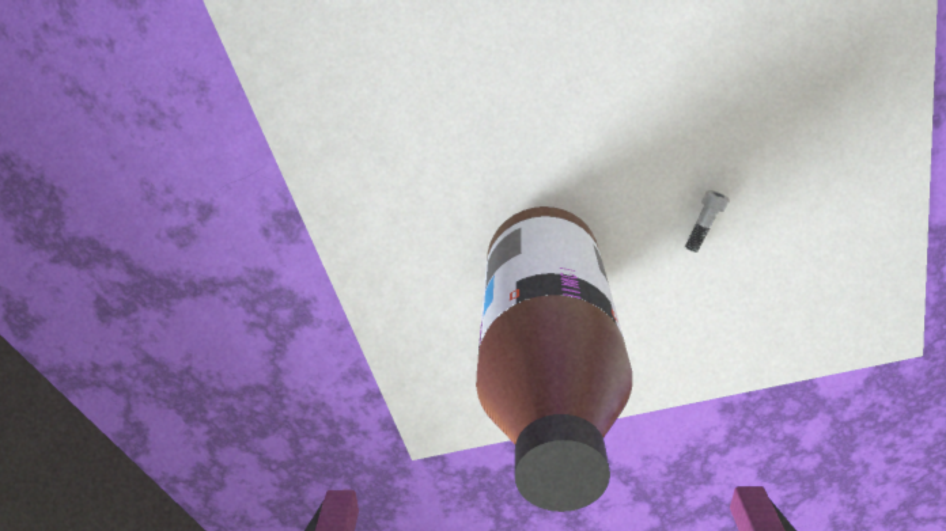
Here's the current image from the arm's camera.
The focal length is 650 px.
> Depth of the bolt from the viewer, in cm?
32.6 centimeters
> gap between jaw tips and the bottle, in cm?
9.3 centimeters
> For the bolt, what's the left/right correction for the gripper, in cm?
right: 9.6 centimeters
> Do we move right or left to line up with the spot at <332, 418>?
left
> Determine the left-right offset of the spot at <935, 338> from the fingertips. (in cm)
right: 24.0 centimeters
